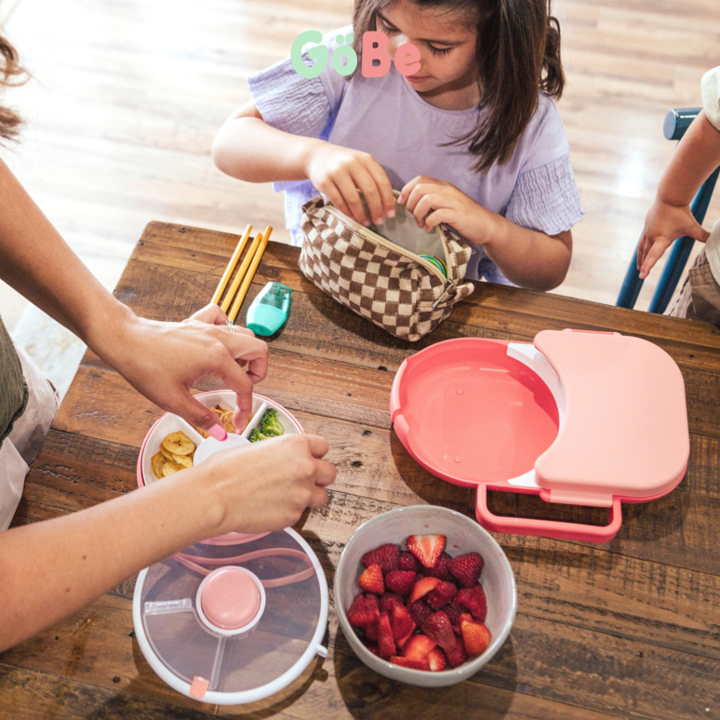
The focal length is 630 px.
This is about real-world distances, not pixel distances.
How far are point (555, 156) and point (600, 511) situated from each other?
57cm

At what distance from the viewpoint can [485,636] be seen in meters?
0.66

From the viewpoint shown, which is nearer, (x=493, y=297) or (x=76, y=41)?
(x=493, y=297)

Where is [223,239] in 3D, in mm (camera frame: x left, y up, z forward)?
(228, 202, 1050)

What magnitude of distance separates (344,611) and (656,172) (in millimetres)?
2314

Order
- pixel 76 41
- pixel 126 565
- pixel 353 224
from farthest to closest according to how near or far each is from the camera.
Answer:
pixel 76 41
pixel 353 224
pixel 126 565

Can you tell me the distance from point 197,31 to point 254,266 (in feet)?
7.62

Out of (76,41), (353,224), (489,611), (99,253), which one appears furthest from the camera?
(76,41)

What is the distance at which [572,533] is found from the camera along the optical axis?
0.77 m

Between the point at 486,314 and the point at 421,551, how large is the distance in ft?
1.35

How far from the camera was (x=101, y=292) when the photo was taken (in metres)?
0.78

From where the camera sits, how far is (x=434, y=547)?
0.73m

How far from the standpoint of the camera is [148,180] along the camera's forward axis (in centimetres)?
233

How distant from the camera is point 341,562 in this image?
663 millimetres

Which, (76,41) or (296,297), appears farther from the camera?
(76,41)

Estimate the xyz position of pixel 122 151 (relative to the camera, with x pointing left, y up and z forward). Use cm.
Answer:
(91, 80, 241)

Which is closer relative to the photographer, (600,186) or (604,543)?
(604,543)

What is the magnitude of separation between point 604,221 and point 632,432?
5.56ft

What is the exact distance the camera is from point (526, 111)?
0.94 m

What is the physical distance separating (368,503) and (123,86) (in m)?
2.45

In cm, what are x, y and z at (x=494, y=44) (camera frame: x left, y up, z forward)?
(-19, 46, 91)

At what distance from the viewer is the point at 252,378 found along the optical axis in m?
0.86

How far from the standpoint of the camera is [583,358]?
86 centimetres
